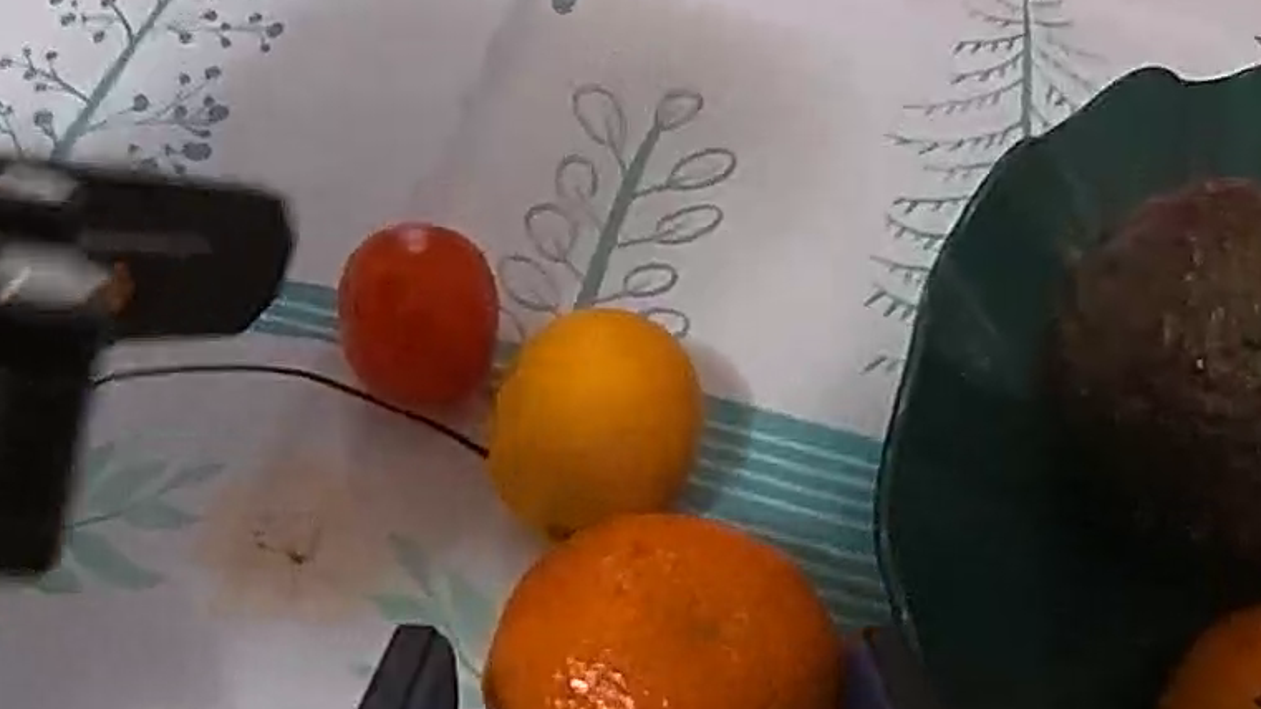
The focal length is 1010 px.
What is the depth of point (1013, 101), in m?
0.216
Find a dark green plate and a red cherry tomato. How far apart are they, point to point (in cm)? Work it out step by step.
Dark green plate: at (1054, 633), depth ≈ 14.0 cm
Red cherry tomato: at (418, 297), depth ≈ 15.3 cm
Gap across the image ≈ 10.9 cm
Depth gap = 15.3 − 14.0 = 1.3 cm
Total distance = √(gap across the image² + depth gap²) = √(10.9² + 1.3²) = 11.0 cm
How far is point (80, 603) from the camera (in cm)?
14.7
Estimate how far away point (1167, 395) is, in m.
0.119
